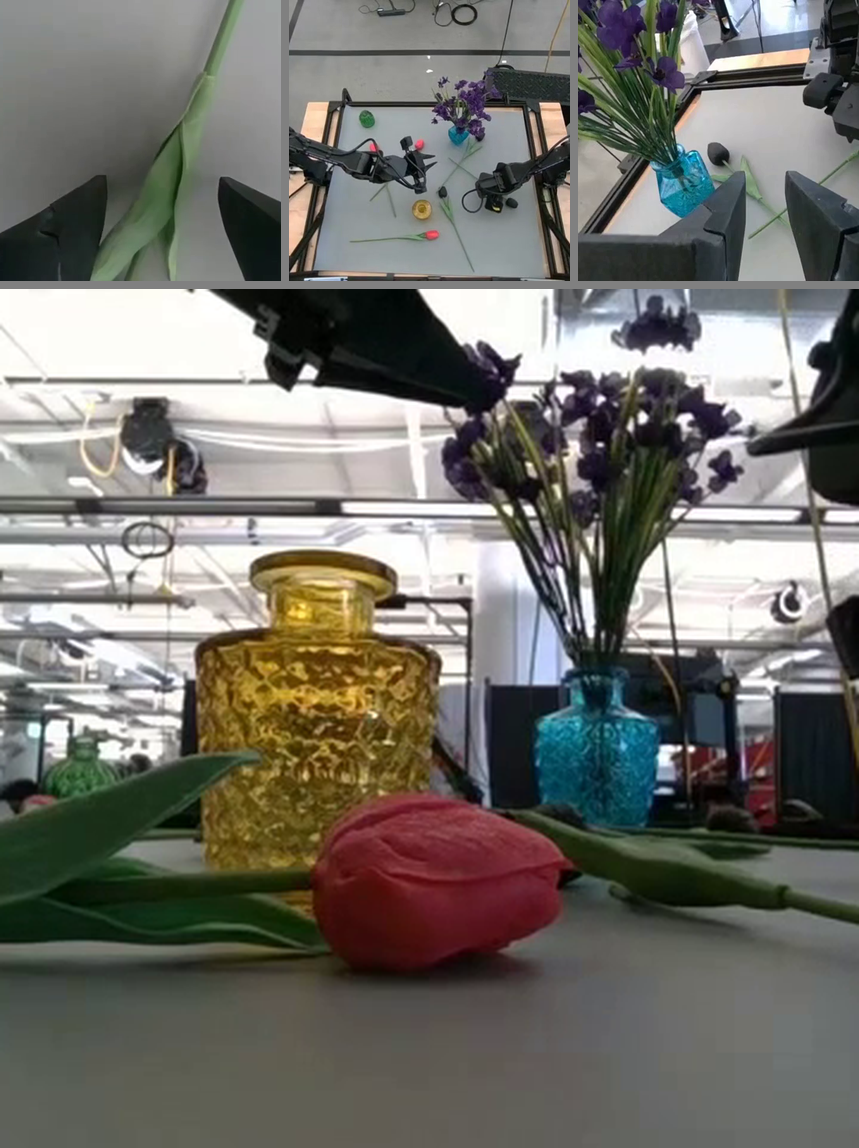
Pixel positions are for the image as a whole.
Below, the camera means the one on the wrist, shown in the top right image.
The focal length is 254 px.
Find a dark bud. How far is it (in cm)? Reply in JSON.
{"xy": [717, 152], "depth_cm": 43.9}
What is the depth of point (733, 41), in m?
3.028
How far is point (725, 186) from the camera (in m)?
0.088
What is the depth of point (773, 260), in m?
0.312
